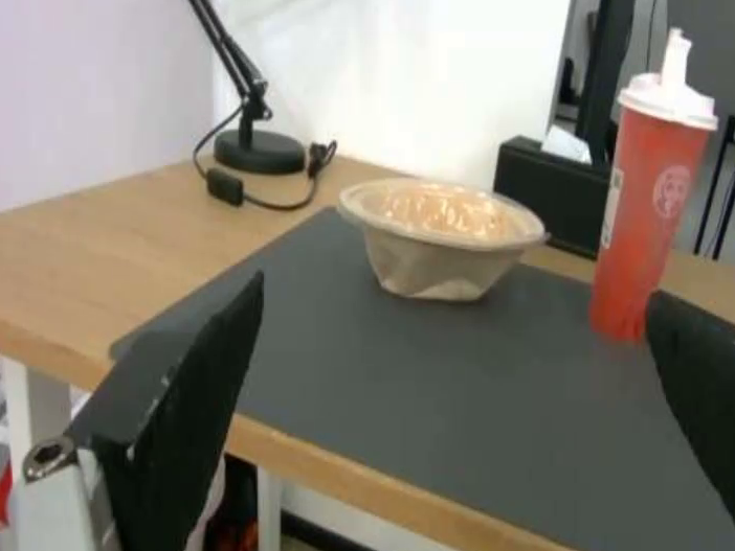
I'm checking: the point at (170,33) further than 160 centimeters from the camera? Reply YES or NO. NO
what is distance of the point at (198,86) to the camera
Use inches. The camera is 44.1 inches from the point at (198,86).
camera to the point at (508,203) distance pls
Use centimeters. Roughly 56.3 centimeters from the viewpoint.
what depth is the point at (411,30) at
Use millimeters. Roughly 919 millimeters.
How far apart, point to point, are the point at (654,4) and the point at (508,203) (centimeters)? I'd say 254.4 centimeters.
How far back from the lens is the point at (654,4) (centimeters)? Its depth is about 250.5 centimeters.
